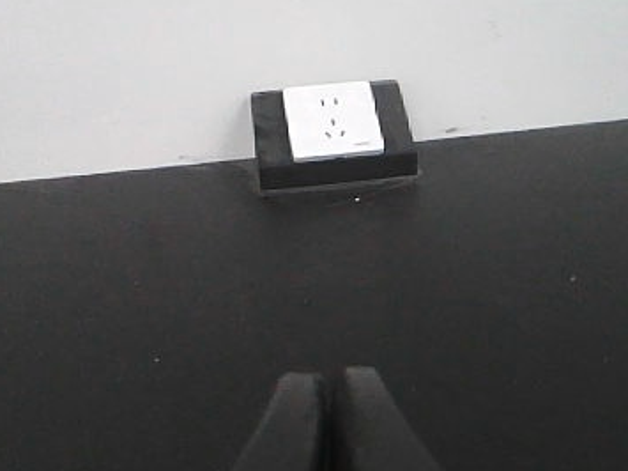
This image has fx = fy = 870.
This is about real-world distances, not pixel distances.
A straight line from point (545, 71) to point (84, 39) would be 44.9 cm long.
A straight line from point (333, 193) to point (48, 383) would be 32.2 cm long.
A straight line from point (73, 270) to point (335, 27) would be 33.8 cm long.
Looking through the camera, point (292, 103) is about 81.9 cm away.
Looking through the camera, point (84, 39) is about 80.2 cm away.
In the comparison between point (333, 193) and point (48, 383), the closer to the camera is point (48, 383).
